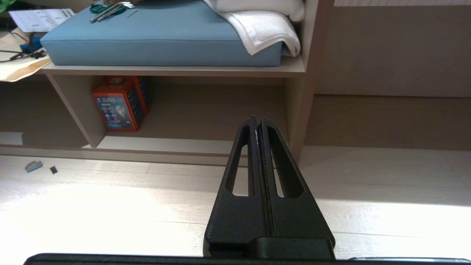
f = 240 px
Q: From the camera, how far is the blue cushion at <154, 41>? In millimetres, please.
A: Around 674 mm
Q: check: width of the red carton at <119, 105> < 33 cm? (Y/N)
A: Y
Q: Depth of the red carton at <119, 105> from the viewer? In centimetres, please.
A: Around 94.1 cm
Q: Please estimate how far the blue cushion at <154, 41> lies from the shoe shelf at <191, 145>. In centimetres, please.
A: Around 42.4 cm
